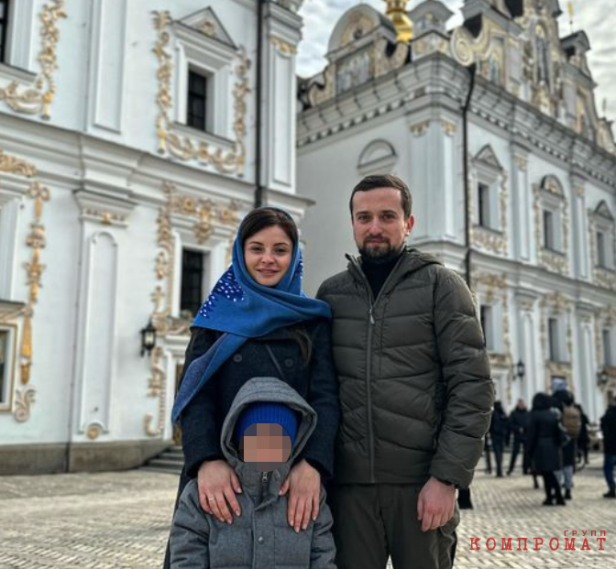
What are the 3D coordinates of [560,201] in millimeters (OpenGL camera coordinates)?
(9461, 3125, -26438)

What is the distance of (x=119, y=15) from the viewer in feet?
47.1

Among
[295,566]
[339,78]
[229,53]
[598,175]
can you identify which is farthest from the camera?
[598,175]

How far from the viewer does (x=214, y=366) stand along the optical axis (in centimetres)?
255

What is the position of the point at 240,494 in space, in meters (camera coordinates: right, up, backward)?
(-0.23, -0.72, -2.43)

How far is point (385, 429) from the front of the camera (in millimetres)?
2652

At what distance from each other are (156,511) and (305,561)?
6401 millimetres

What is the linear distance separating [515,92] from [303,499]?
2479 centimetres

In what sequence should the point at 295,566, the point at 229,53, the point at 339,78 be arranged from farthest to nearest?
the point at 339,78 → the point at 229,53 → the point at 295,566

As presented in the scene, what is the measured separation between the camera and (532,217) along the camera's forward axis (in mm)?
24672

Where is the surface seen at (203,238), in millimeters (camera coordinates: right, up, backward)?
(-2273, 1001, -15414)

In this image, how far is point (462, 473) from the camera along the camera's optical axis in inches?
98.3

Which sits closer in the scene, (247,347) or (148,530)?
(247,347)

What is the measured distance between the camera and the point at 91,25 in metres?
13.9

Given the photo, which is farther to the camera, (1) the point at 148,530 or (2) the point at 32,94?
(2) the point at 32,94

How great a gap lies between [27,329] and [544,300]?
18183 mm

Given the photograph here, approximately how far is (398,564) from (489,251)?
20.7 metres

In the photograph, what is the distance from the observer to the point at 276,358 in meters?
2.59

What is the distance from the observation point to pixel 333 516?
8.87ft

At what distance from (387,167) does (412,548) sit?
20.3 meters

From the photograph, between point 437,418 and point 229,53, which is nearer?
point 437,418

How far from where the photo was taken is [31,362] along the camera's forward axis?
12.2 metres

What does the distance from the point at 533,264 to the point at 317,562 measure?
75.9 ft
